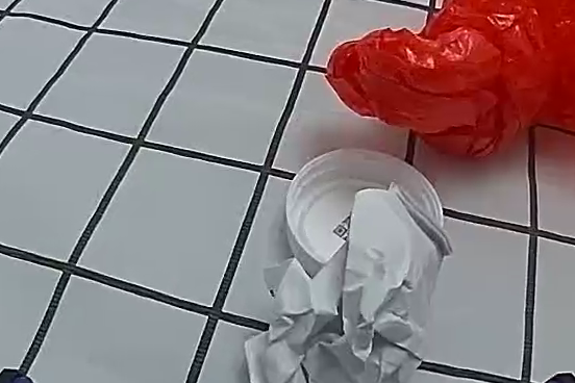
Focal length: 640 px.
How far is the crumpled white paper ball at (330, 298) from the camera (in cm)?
13.3
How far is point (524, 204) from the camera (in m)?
0.180
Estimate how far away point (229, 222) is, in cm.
16.9
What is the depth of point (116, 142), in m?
0.184
